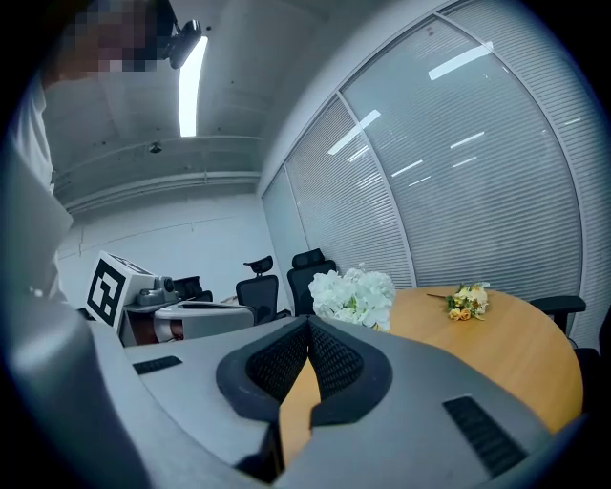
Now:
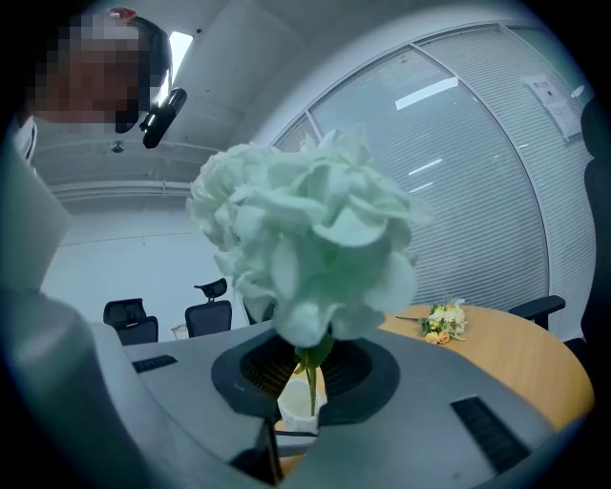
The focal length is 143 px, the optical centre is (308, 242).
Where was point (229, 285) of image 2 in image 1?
[275, 261]
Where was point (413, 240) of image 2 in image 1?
[449, 222]
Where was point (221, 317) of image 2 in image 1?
[267, 290]
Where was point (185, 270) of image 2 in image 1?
[234, 250]
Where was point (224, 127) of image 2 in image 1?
[254, 114]
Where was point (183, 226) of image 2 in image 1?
[228, 212]
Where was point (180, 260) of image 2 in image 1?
[229, 241]
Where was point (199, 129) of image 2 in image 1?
[230, 120]
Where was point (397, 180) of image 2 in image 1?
[434, 161]
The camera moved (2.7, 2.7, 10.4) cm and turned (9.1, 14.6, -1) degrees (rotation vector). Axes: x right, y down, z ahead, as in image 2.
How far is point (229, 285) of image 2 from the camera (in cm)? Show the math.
In image 1: (275, 261)
Lens distortion: too large to triangulate
Depth by eye ≈ 213.7 cm
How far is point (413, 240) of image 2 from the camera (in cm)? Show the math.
In image 1: (449, 222)
Lens distortion: too large to triangulate
Depth by eye ≈ 68.7 cm
